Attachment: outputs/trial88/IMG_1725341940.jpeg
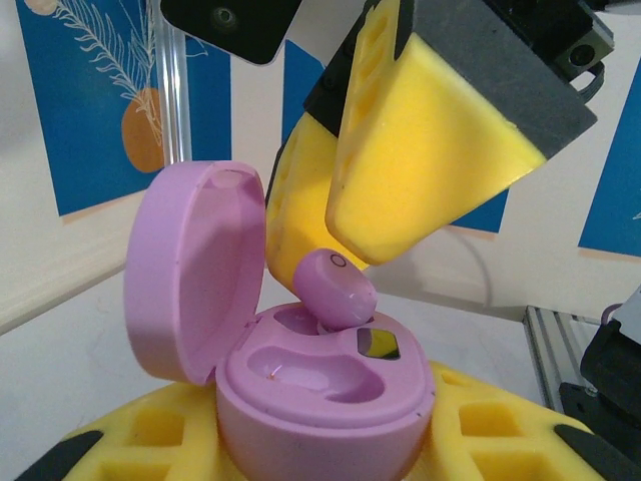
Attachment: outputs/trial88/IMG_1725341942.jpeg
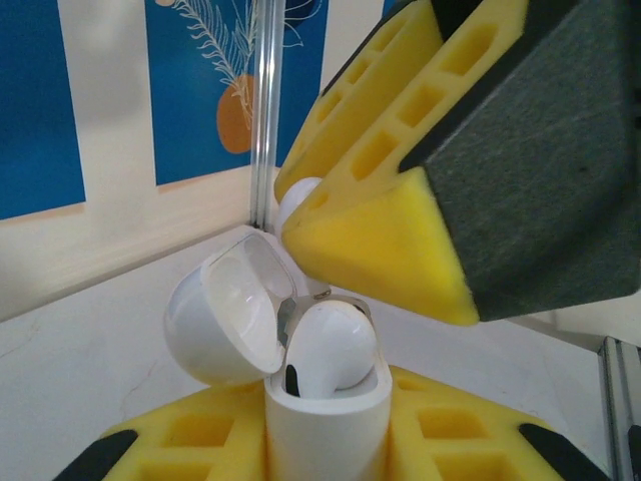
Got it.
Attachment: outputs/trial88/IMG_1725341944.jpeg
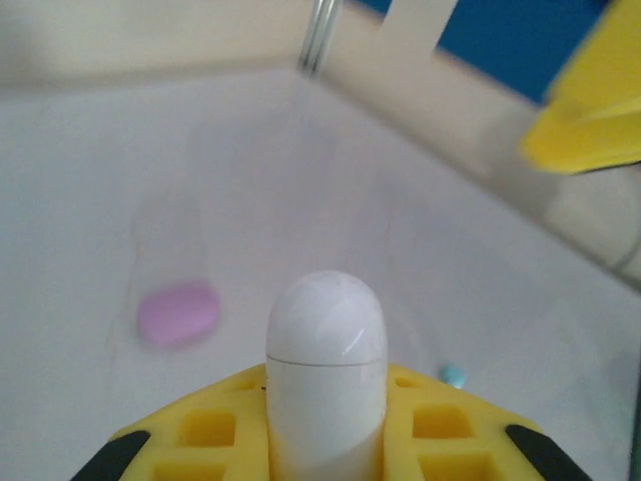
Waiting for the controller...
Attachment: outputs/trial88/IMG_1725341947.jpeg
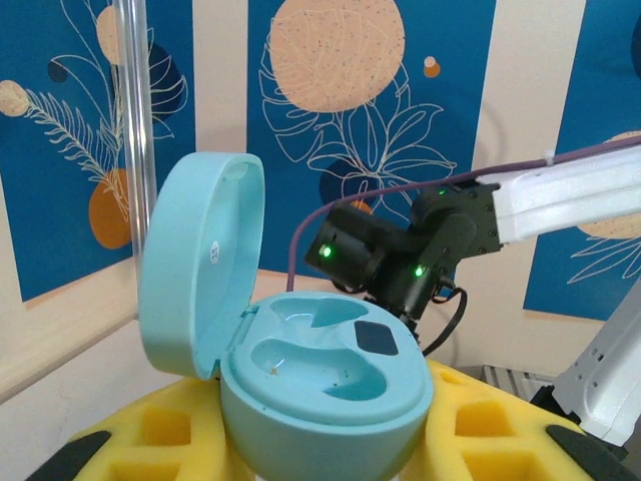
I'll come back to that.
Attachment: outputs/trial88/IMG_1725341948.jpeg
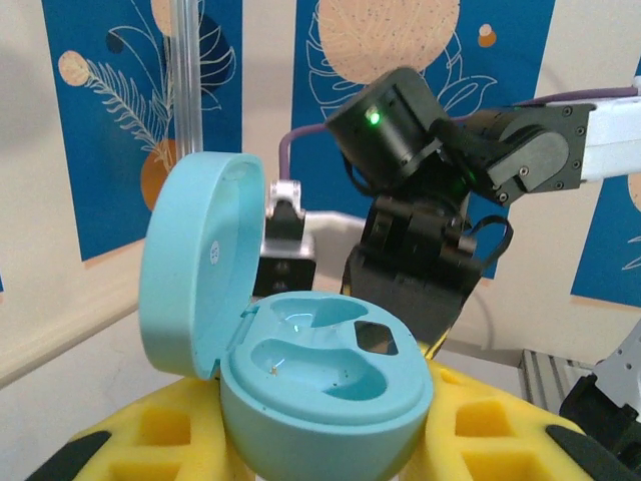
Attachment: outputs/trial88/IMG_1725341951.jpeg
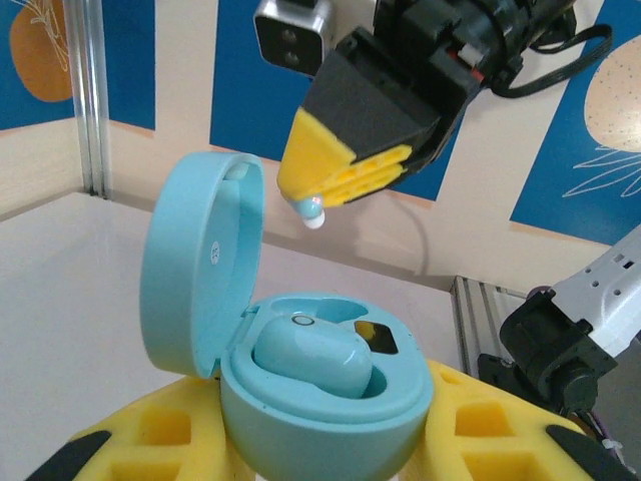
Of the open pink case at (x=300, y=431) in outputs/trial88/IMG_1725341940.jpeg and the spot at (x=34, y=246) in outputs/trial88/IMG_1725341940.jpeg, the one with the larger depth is the spot at (x=34, y=246) in outputs/trial88/IMG_1725341940.jpeg.
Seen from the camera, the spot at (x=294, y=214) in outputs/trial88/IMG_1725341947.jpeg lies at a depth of 30.6 inches.
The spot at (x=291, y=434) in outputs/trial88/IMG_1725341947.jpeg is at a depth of 2.5 inches.
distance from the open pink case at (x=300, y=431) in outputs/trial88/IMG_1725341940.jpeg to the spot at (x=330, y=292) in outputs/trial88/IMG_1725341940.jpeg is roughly 1.4 inches
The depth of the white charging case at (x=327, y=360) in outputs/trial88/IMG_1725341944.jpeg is 2.4 inches.
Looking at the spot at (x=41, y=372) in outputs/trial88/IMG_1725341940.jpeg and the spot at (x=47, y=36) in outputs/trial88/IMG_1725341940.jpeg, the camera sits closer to the spot at (x=41, y=372) in outputs/trial88/IMG_1725341940.jpeg.
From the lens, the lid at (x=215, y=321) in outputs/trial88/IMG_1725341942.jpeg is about 2.1 inches away.
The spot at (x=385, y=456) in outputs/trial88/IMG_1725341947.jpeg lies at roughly 2.7 inches from the camera.
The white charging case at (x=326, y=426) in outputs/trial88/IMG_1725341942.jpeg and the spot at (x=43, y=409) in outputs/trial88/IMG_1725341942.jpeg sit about 18.8 inches from each other.
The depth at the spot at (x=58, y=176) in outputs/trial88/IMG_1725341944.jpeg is 14.9 inches.
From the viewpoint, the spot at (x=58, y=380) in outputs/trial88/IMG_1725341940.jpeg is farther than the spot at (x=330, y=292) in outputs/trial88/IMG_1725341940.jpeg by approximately 15.0 inches.
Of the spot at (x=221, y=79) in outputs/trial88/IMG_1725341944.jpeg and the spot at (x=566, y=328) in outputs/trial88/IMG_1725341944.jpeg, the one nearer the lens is the spot at (x=566, y=328) in outputs/trial88/IMG_1725341944.jpeg.
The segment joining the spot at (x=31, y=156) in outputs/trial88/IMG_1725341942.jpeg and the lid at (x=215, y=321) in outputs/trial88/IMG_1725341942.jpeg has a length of 23.7 inches.
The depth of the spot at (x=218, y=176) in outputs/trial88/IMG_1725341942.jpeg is 32.4 inches.
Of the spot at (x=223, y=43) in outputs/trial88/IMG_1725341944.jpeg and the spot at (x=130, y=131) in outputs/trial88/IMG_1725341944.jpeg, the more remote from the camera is the spot at (x=223, y=43) in outputs/trial88/IMG_1725341944.jpeg.
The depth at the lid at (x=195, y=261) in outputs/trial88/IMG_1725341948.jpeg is 2.2 inches.
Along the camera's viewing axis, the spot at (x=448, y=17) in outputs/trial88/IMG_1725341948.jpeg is 24.8 inches out.
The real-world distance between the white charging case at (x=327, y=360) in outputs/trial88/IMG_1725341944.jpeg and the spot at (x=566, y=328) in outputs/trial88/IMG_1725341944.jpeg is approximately 19.0 inches.
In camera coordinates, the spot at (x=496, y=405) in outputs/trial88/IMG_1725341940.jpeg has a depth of 2.8 inches.
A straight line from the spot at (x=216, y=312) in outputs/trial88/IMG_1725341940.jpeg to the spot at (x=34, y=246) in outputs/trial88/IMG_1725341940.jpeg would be 25.5 inches long.
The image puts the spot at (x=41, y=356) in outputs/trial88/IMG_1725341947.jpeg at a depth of 26.1 inches.
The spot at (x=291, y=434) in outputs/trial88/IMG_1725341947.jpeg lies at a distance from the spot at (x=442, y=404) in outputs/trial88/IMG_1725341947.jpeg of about 1.2 inches.
